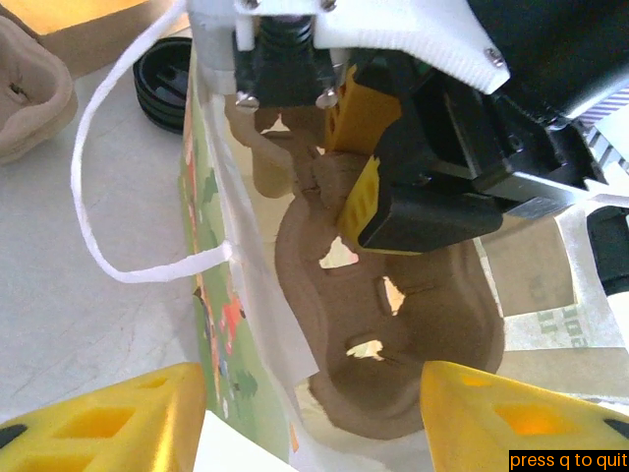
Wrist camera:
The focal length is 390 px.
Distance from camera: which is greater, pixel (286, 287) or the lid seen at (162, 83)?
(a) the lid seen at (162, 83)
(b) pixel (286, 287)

a

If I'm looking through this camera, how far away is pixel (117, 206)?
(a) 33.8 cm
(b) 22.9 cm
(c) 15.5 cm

a

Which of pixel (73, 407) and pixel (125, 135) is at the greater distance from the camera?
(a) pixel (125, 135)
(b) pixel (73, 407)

a

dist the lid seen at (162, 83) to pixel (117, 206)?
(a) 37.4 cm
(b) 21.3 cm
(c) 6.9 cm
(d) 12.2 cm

d

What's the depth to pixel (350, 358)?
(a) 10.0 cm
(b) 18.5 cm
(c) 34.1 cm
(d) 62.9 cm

b

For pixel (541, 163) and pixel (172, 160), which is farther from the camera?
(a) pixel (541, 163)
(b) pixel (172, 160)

b

